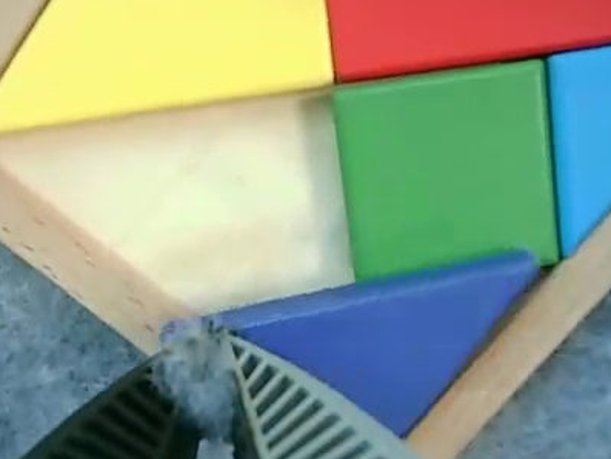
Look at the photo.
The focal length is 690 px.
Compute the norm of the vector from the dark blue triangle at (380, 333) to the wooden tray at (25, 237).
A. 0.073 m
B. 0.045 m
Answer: A
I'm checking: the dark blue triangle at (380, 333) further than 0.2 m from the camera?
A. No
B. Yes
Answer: A
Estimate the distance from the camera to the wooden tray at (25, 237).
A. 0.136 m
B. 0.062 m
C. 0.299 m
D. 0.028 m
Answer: A
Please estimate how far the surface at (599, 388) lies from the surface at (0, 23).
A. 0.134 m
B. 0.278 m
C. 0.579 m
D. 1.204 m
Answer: A
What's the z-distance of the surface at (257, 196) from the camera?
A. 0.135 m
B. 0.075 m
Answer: A
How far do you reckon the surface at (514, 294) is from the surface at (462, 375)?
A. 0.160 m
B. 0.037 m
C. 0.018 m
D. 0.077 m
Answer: C
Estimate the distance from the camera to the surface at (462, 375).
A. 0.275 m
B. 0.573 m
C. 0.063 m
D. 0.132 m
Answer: D
